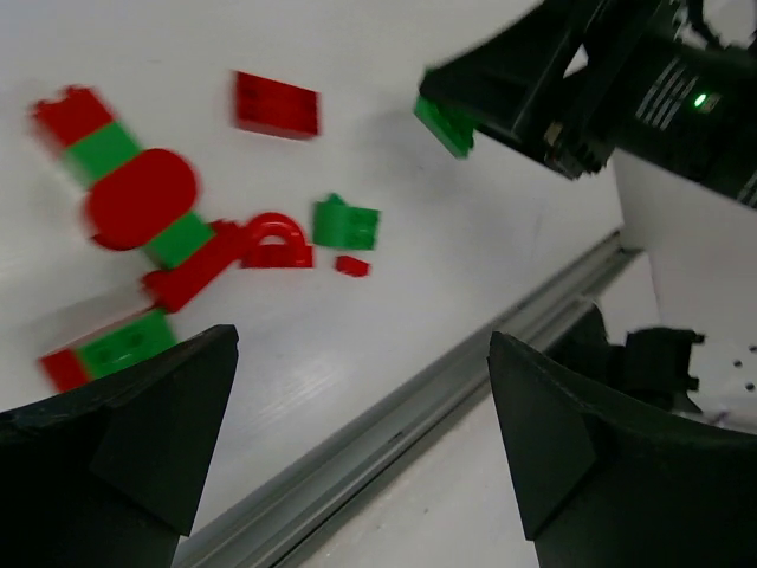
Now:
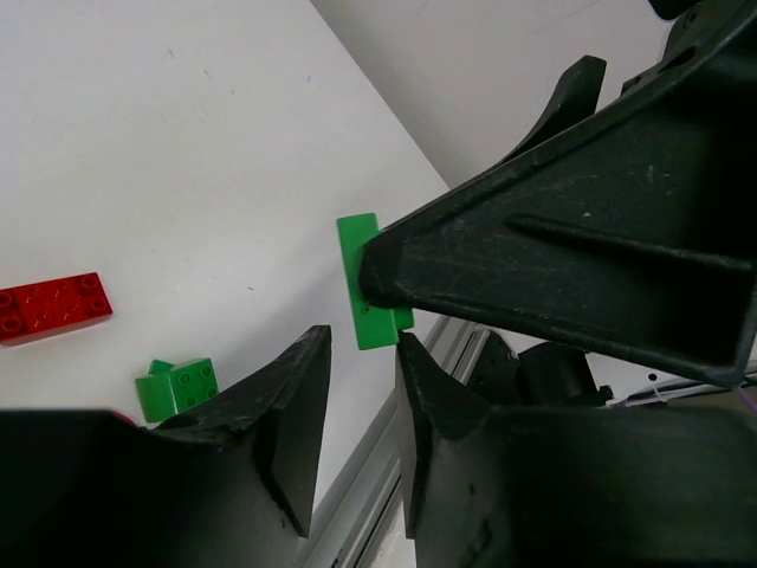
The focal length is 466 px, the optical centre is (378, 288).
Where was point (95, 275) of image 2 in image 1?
[319, 95]
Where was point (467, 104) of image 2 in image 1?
hidden
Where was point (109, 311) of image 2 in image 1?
[316, 133]
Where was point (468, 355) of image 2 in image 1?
[561, 323]
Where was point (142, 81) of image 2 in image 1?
out of view
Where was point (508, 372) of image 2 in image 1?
[600, 351]
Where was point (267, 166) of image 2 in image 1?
hidden
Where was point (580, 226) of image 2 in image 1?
moved
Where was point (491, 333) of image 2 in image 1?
[594, 307]
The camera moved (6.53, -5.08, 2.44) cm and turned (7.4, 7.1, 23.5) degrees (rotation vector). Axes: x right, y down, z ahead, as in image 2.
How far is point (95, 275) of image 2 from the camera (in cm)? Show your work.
Same point in image 1: (319, 95)
Lens distortion: small
Corrected for the turn = (319, 95) rotated by (-7.4, -7.1, -23.5) degrees = (204, 206)
Shift in x = 204 − 95 = 109 px
Pixels from centre = 204 − 378 = -174 px
Depth = (focal length × move right − pixels from centre × move ahead) ÷ shift = (466 × 6.53 − (-174) × 2.44) ÷ 109 = (3042.98 − (-424.56)) ÷ 109 = 3467.54 ÷ 109 = 31.8 cm
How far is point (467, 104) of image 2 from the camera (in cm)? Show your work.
Same point in image 1: hidden, so can't triangulate
Depth ≈ 68.4 cm
